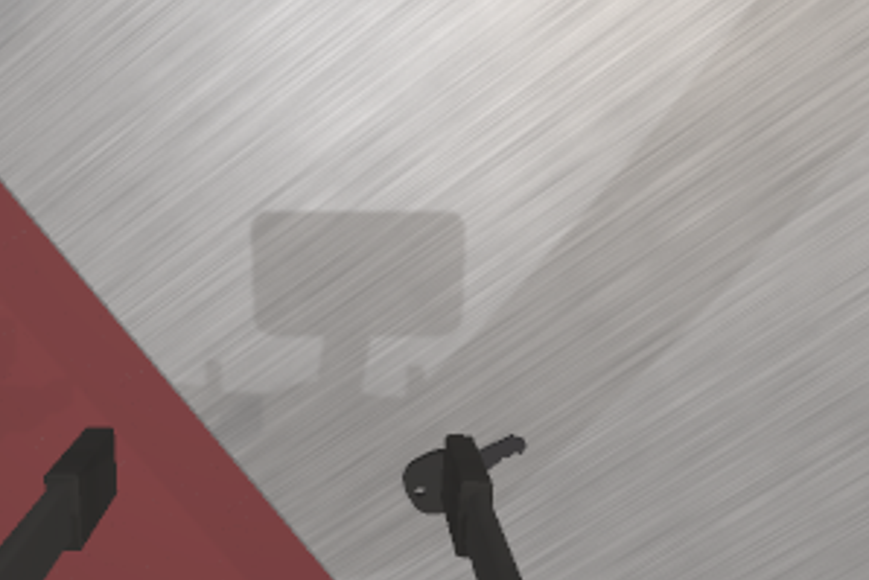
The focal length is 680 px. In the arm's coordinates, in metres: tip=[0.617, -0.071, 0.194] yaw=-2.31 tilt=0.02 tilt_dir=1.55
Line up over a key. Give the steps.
Key: pixel (430, 473)
Going straight down, the gripper lands at: (313, 310)
Offset right in the image ≈ 0.045 m
Offset up in the image ≈ -0.061 m
Image right, in the arm's axes = (cos(yaw), sin(yaw)) = (cos(-2.31), sin(-2.31)) = (-0.674, -0.739)
Image up, in the arm's axes = (-sin(yaw), cos(yaw)) = (0.739, -0.674)
Move = offset right × image right + offset up × image up = 0.045 × (-0.674, -0.739) + (-0.061) × (0.739, -0.674) = (-0.075, 0.008) m
Goal = tip + move = (0.617, -0.071) + (-0.075, 0.008) = (0.542, -0.063) m
Distance to move = √((-0.075)² + 0.008²) = 0.075 m
Already lined up (within 0.02 m)? 0.075 ≥ 0.02, so no
